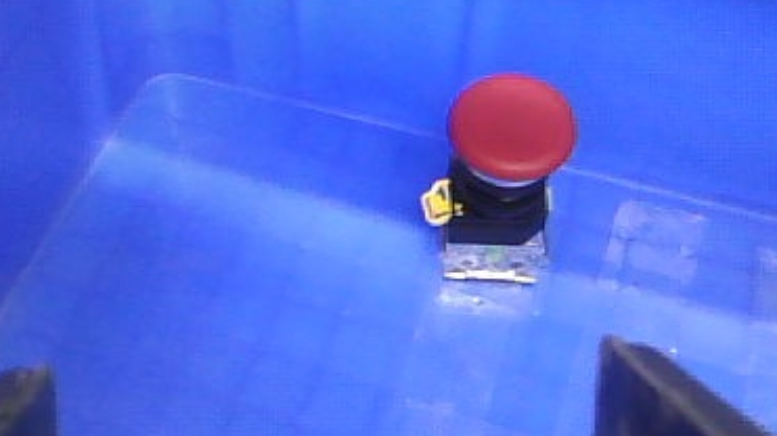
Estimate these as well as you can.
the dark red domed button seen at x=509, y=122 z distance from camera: 310 millimeters.
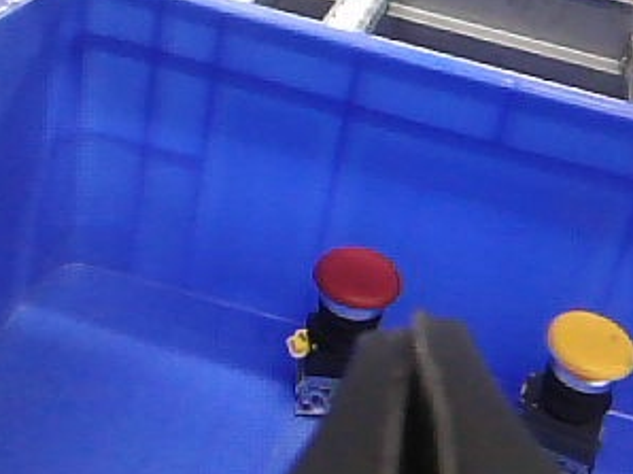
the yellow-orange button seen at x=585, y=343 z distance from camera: 438 millimeters.
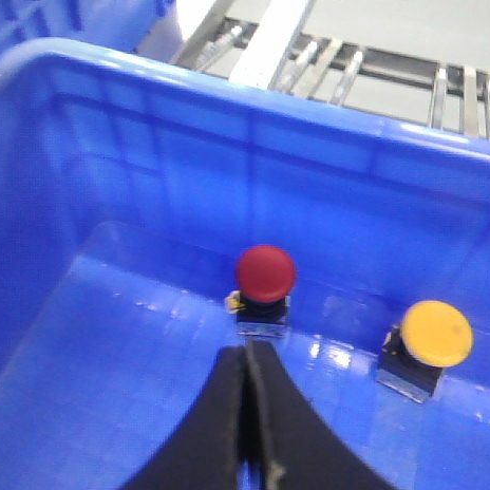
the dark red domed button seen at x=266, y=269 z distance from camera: 318 millimeters.
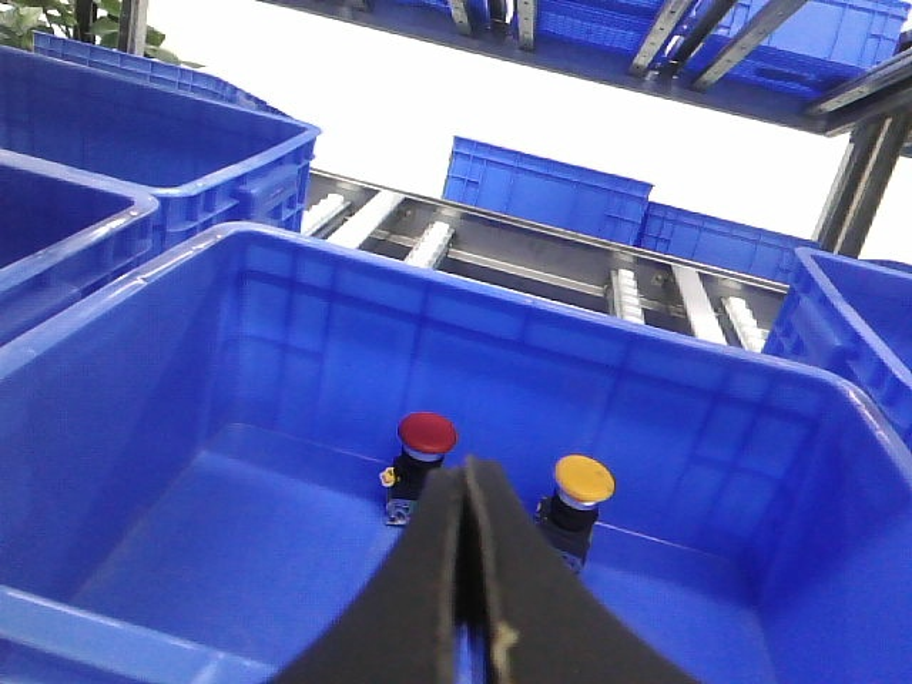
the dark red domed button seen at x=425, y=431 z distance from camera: 454 millimeters.
